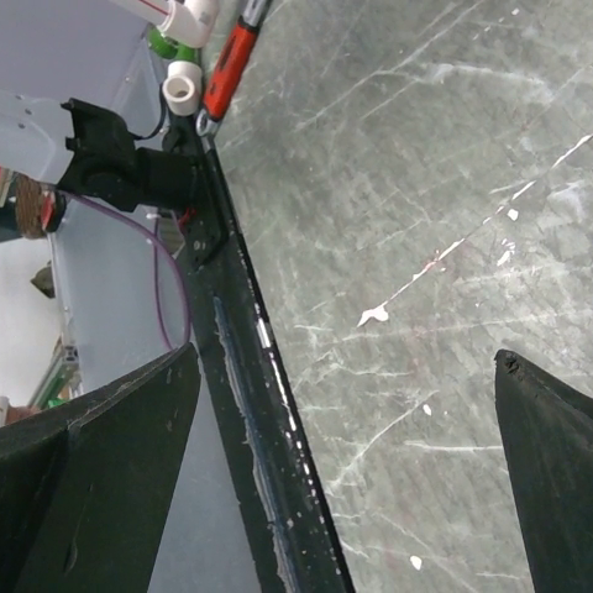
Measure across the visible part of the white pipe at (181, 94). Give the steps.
Physical span ≈ 5.9 cm
Edge pixels: (180, 115), (183, 61)
Apparent span = √((183 - 180)² + (115 - 61)²) = 54 px
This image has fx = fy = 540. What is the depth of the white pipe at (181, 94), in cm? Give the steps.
Distance from the camera = focal length × physical span / apparent span = 540 × 5.9 / 54 = 59.0 cm
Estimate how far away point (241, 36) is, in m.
0.55
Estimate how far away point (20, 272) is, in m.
2.57
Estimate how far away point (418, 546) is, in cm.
37.0
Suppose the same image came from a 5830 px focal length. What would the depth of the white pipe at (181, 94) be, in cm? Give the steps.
Distance from the camera = focal length × physical span / apparent span = 5830 × 5.9 / 54 = 637.0 cm
